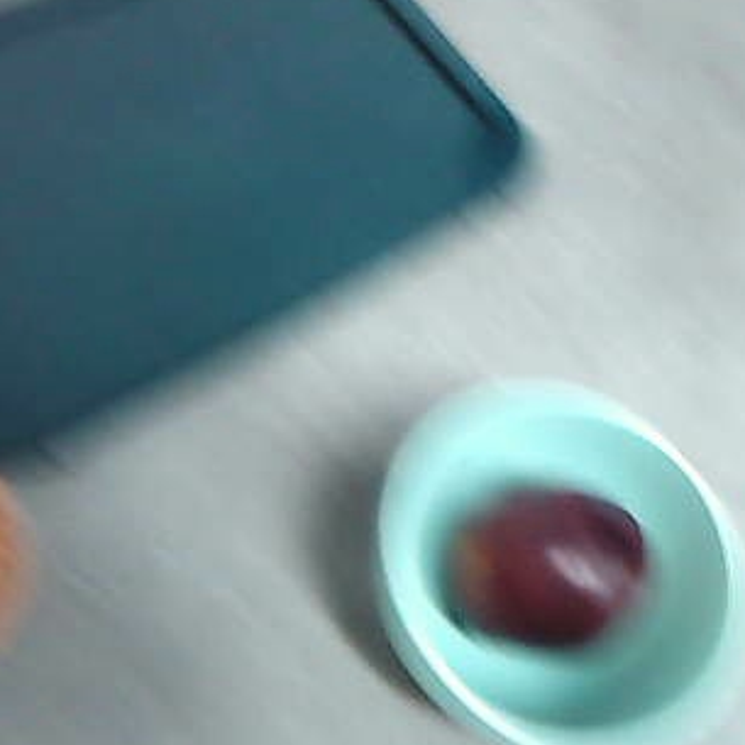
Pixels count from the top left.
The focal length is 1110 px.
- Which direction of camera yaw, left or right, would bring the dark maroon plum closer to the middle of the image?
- Right
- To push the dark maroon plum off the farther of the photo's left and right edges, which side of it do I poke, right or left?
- Right
